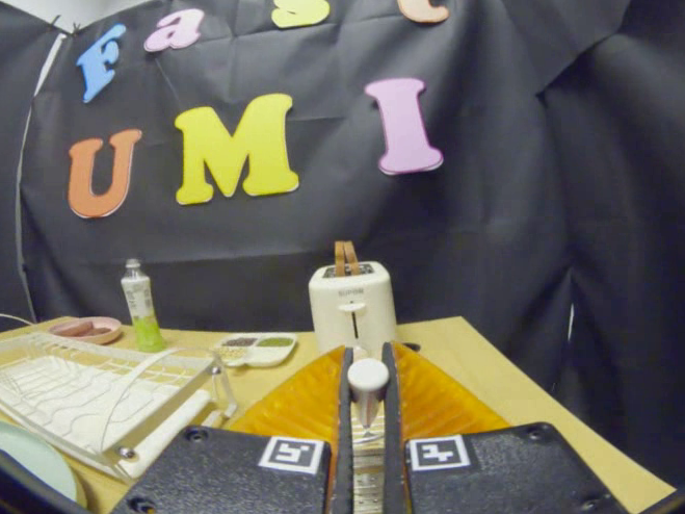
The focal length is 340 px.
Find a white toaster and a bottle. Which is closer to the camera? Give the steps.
White toaster: pixel (349, 298), depth ≈ 43.2 cm
Bottle: pixel (151, 341), depth ≈ 50.4 cm
Depths: 43.2 < 50.4
Closer to the camera: white toaster
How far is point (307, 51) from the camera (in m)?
0.849
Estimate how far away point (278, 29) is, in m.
0.849
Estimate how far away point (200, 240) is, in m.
0.762
